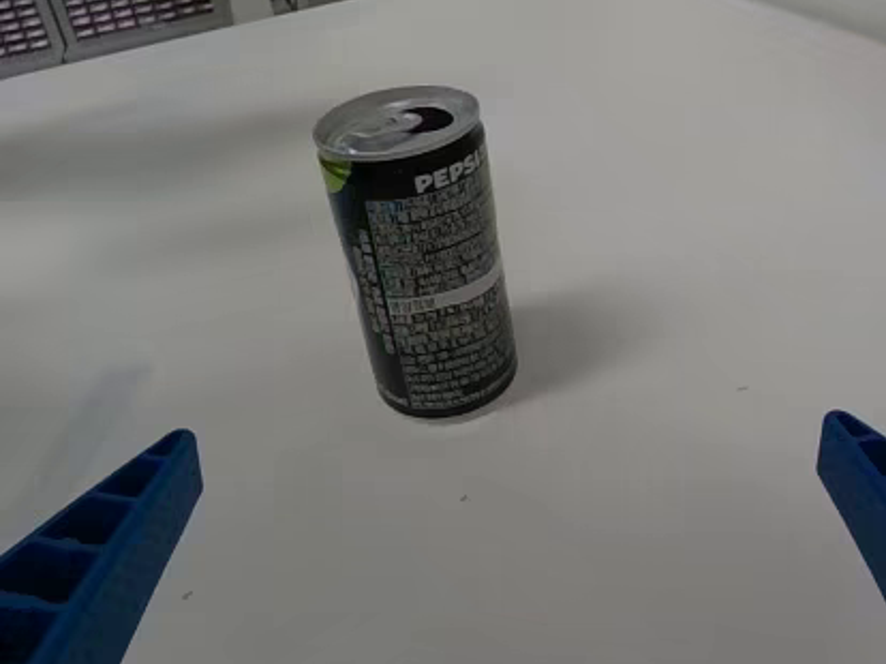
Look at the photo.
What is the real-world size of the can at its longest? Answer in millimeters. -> 113 mm
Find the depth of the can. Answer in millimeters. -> 257 mm
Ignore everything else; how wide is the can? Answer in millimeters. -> 49 mm
